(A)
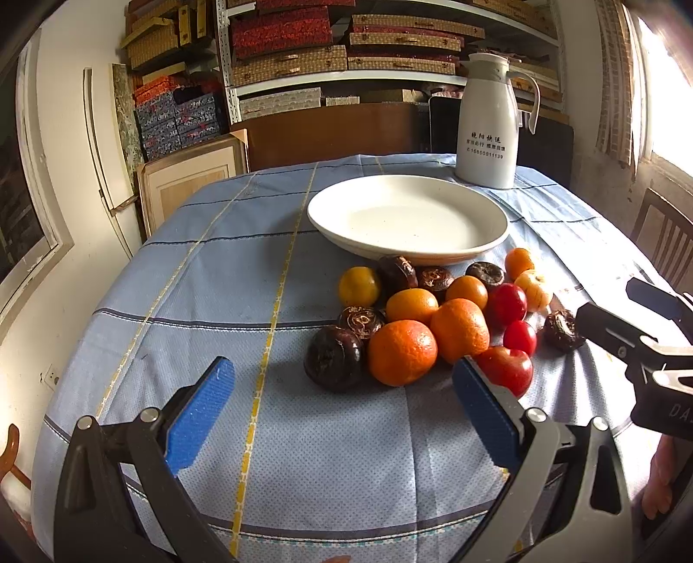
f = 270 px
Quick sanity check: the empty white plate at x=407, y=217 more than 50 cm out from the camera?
Nope.

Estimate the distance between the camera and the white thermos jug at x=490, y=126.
39.3 cm.

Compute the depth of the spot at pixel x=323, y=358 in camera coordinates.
16.4 cm.

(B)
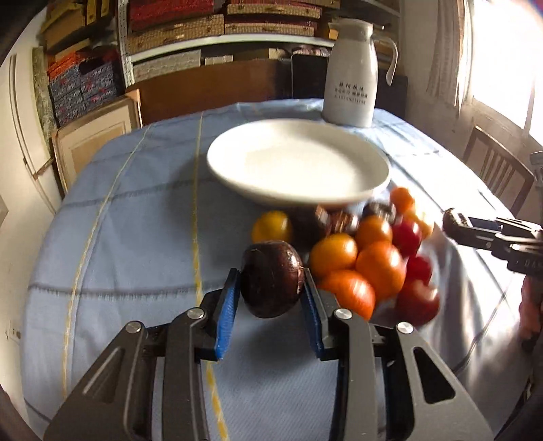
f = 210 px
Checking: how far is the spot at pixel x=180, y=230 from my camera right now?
21.3 cm.

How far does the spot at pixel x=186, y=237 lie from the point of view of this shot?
20.6 cm.

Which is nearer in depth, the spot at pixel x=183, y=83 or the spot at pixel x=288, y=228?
The spot at pixel x=288, y=228.

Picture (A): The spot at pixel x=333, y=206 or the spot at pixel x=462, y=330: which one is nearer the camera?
The spot at pixel x=462, y=330.

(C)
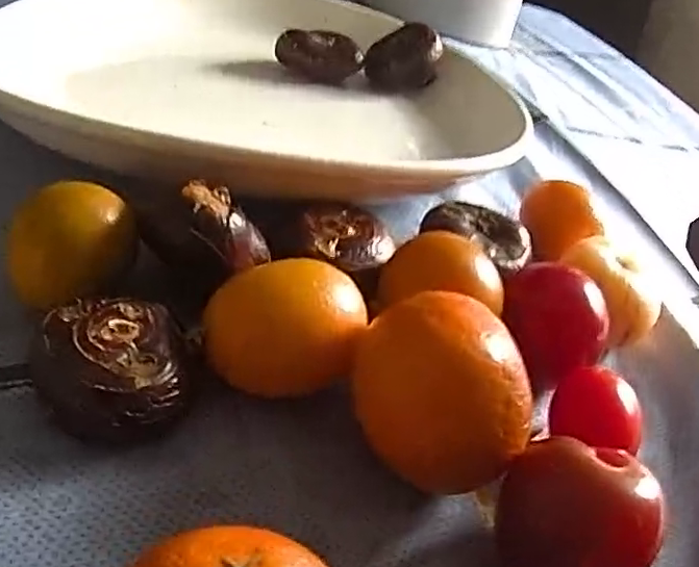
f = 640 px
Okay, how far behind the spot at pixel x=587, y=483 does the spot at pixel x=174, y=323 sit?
2.6 cm.

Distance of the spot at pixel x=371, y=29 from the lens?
37.2 cm.

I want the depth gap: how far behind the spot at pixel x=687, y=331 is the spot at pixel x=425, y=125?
6.5 cm.

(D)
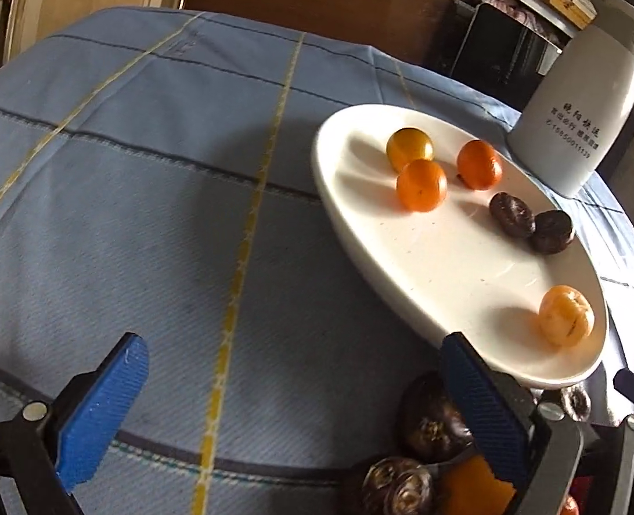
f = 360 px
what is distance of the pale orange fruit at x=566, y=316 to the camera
17.9 cm.

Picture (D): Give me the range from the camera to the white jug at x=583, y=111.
33.2 cm.

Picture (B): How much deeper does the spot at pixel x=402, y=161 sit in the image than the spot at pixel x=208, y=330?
26.3 cm.

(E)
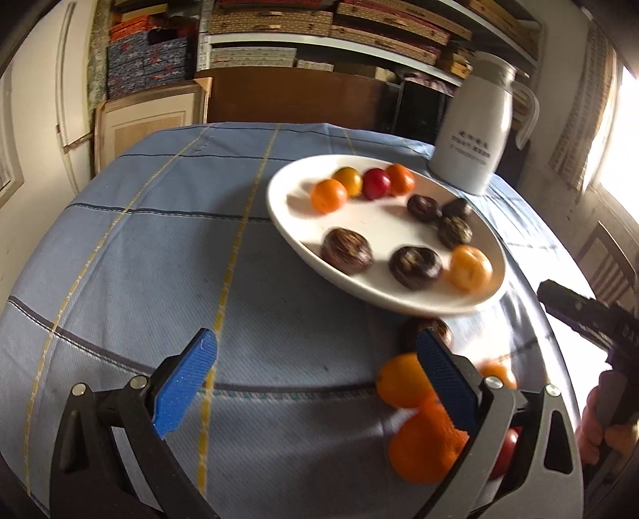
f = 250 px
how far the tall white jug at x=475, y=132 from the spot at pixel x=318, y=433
48.9 cm.

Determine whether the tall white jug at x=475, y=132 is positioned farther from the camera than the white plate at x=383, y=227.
Yep.

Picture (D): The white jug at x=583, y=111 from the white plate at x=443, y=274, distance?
34.8 cm.

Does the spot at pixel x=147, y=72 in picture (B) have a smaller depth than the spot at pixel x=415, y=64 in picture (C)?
Nope.

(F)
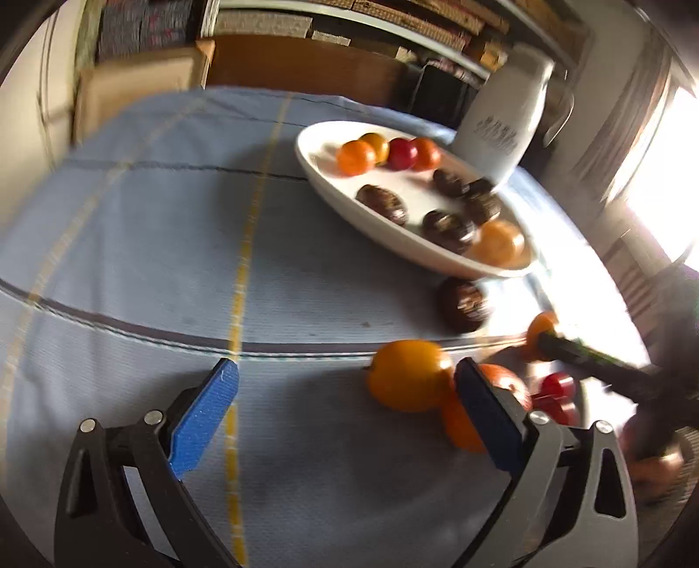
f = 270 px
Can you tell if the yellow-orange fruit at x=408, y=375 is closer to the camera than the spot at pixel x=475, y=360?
Yep.

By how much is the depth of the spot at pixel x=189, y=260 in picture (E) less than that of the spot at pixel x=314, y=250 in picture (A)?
12.2 cm.

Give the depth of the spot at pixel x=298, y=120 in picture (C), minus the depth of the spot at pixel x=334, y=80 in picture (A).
-67.2 cm.

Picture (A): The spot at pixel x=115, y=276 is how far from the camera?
96.8 cm.

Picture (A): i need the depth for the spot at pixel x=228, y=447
13.8 cm.

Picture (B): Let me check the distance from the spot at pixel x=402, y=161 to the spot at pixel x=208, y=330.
42.0 cm.

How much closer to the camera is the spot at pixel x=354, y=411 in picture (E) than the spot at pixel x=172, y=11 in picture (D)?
28.1 cm.

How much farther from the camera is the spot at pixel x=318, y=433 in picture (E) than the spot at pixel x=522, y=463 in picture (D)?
5.3 cm.

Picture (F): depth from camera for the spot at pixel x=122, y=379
9.0 cm.

